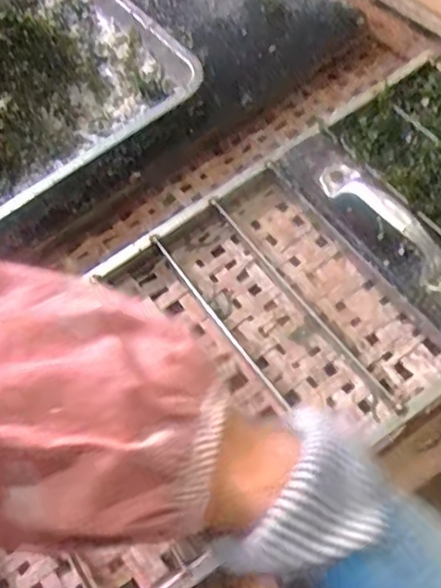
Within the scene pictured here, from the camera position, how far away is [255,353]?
0.541 m

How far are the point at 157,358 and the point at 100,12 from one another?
531 mm

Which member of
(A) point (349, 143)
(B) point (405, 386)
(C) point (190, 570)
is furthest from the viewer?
(A) point (349, 143)

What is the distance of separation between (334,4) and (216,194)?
0.251 m

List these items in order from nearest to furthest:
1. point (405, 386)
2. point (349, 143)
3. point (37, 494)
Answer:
point (37, 494), point (405, 386), point (349, 143)

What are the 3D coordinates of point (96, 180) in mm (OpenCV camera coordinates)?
(-114, -105, 584)

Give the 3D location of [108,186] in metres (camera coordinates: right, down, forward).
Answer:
(-0.105, -0.101, 0.594)

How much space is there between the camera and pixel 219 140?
62.8 centimetres

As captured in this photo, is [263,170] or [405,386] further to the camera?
[263,170]

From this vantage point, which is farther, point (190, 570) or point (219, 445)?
point (190, 570)

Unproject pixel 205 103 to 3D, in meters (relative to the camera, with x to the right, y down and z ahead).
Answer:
(-0.015, -0.185, 0.619)

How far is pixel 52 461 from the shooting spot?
23.8 cm

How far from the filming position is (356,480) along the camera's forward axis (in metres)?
0.256

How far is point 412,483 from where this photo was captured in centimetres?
50.0

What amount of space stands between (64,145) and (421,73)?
345 millimetres

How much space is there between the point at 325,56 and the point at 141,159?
0.213 metres

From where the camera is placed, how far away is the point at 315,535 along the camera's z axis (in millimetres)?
244

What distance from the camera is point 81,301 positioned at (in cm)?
27.1

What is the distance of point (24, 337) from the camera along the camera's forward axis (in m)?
0.253

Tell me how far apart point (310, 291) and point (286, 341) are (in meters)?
0.049

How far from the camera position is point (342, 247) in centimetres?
57.6

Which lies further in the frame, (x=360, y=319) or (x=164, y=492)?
(x=360, y=319)

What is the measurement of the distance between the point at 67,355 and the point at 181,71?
448mm
